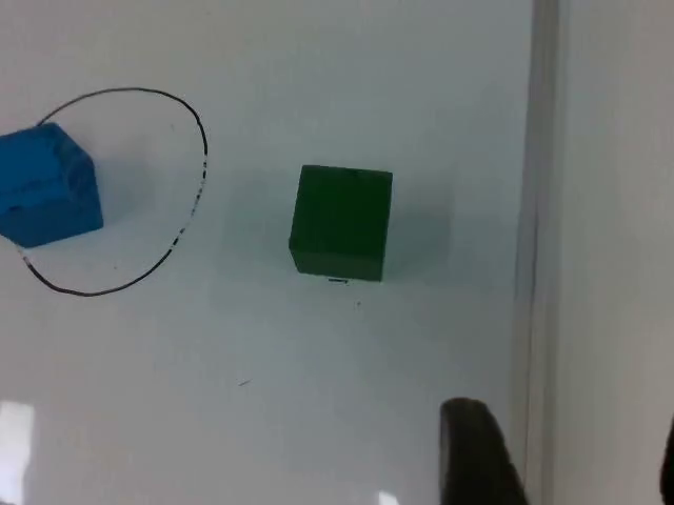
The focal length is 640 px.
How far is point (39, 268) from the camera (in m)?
0.39
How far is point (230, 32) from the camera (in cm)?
43.2
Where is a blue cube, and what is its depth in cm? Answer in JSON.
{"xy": [47, 185], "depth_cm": 34.8}
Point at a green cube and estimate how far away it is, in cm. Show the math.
Pixel: (341, 221)
Endpoints: (293, 217), (386, 228)
Size in the image = √((386 - 293)² + (228 - 217)²) = 94 px
True size ≈ 4.8 cm
Distance from the camera = focal length · true size / size in the image = 640 · 4.8 / 94 = 32.7 cm
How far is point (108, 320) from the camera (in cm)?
37.5
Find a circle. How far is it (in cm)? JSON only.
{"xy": [200, 175], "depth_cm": 40.0}
